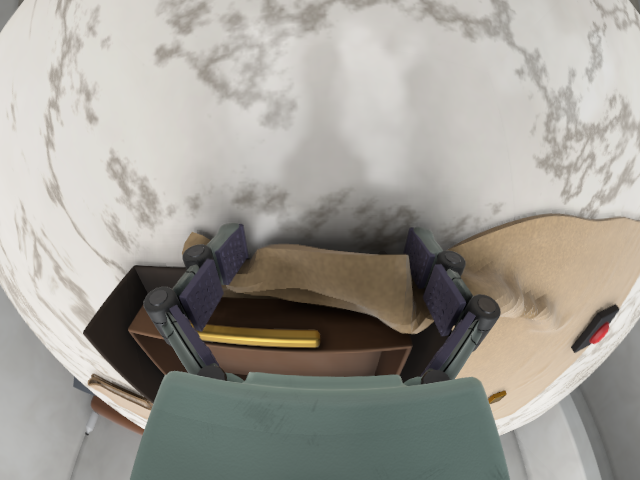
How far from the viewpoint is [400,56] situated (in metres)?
0.088

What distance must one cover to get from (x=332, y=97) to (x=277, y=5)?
0.178ft

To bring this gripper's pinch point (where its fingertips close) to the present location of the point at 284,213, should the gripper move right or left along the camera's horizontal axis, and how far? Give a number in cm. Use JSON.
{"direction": "left", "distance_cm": 2.2}

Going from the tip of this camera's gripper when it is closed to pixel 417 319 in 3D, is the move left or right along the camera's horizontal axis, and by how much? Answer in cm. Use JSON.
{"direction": "right", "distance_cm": 4.5}

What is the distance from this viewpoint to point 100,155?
10.9 centimetres

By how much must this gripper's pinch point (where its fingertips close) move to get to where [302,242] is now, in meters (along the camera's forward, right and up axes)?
(0.002, -0.013, -0.001)

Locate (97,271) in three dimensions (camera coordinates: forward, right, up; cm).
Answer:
(16.1, -20.4, -2.9)

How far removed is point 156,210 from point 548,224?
0.877 feet

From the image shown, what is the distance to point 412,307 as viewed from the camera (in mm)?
109

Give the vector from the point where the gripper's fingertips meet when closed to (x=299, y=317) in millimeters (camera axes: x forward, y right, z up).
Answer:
(0, -15, -45)

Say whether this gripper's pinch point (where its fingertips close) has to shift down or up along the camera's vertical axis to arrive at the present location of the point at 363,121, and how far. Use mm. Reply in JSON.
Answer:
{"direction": "up", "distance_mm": 56}

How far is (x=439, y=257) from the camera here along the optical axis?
109 mm

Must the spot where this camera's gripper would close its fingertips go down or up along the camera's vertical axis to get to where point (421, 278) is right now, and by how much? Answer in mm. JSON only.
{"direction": "down", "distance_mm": 19}

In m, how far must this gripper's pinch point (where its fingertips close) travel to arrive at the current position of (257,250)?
0.038

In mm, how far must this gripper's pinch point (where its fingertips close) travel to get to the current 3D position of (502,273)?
128

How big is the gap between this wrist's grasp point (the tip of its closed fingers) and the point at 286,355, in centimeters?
10.8

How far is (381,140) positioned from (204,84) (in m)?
0.092

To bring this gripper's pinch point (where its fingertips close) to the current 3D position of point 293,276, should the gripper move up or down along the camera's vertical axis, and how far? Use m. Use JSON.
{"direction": "down", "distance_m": 0.018}

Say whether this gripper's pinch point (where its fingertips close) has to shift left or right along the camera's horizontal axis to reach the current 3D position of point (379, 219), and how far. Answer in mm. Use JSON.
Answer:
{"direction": "right", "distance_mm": 30}

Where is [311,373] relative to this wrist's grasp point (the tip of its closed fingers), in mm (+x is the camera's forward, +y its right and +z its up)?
(61, -10, -120)
